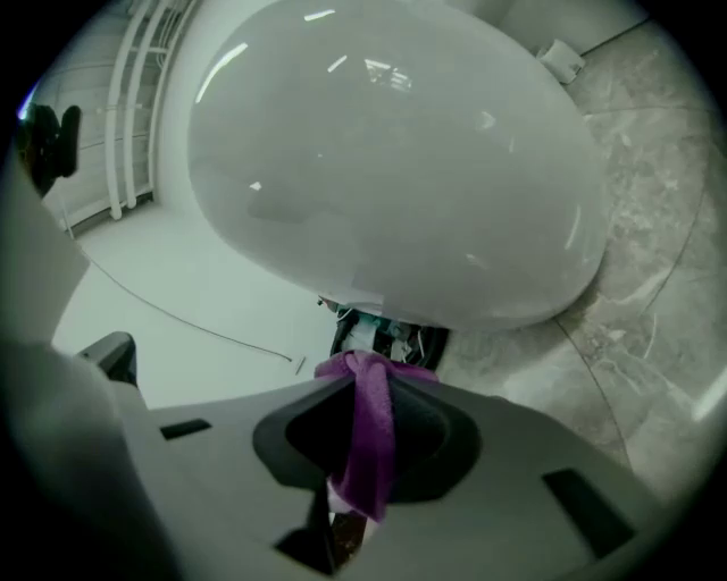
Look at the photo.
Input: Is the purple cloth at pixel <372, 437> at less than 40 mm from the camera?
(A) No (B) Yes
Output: (A)
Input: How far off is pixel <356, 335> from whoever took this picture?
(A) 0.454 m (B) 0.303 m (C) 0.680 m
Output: (C)
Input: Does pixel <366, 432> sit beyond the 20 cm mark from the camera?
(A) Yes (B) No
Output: (B)
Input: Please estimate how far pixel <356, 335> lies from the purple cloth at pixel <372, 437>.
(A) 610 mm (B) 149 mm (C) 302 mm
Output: (A)
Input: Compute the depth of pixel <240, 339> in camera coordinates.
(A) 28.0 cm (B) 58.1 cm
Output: (B)
